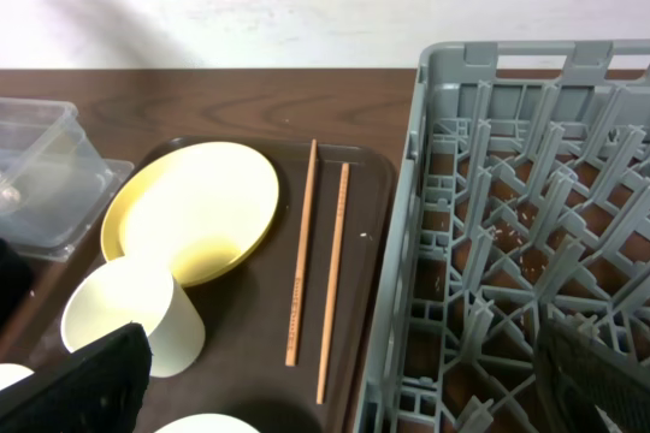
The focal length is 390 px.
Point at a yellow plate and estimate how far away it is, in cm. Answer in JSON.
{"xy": [188, 217], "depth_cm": 41.1}
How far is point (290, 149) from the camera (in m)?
0.453
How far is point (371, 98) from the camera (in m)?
0.500
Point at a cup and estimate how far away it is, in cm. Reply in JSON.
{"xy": [133, 292], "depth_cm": 28.5}
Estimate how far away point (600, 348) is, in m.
0.076
